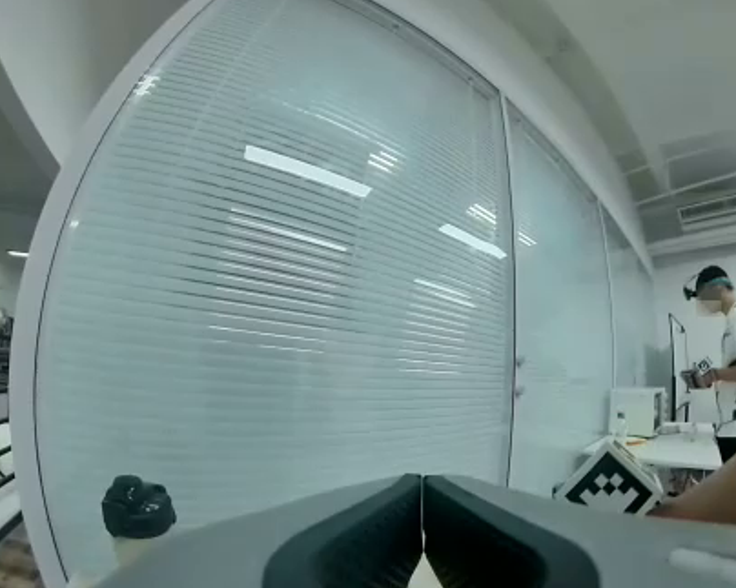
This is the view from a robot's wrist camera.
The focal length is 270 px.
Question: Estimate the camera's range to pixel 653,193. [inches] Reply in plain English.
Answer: Pixel 653,193 lies at roughly 82.4 in from the camera.

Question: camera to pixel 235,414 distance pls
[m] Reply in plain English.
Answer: The distance from the camera to pixel 235,414 is 0.420 m.

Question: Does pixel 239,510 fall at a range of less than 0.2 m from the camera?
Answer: no

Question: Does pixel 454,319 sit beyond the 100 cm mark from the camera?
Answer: no

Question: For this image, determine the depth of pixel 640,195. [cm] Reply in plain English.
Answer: The estimated depth of pixel 640,195 from the camera is 222.6 cm.

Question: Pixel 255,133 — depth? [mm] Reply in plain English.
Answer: The range from the camera to pixel 255,133 is 538 mm.

